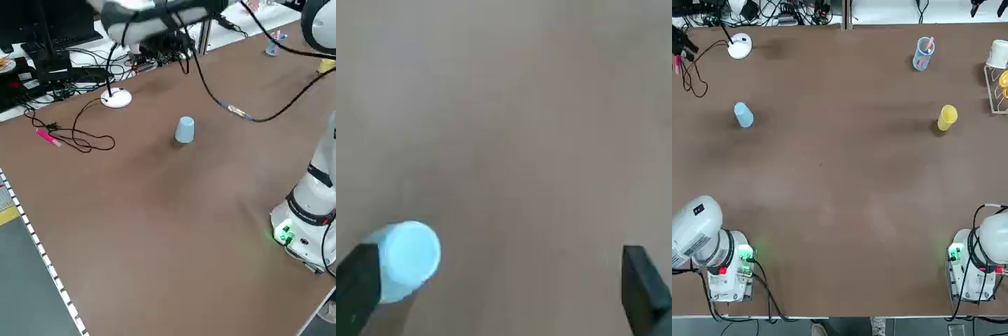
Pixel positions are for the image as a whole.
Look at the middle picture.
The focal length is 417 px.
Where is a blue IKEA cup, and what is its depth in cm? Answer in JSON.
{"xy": [399, 259], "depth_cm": 37.2}
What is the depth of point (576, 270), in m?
0.558
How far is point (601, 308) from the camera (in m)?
0.553
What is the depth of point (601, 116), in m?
0.709
